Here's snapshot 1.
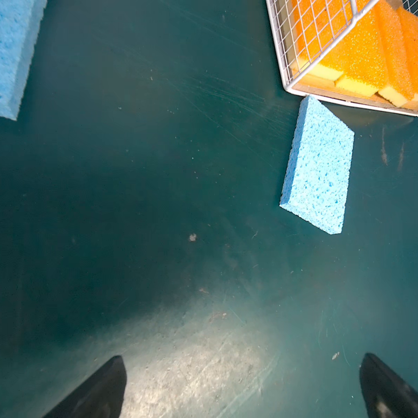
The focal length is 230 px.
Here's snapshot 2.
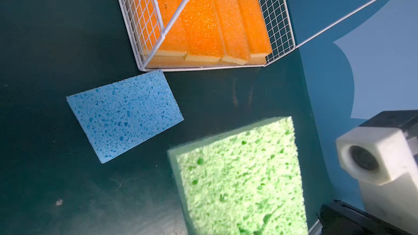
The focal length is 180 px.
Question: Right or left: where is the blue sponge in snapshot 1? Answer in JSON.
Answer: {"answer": "right"}

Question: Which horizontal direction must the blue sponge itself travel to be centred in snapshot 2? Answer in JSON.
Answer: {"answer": "right"}

